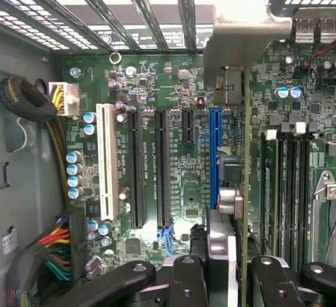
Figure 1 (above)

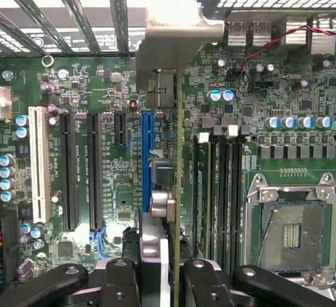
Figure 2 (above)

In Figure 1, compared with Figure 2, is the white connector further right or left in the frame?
right
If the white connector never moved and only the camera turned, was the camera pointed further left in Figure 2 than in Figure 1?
no
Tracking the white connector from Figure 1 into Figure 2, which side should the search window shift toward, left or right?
left
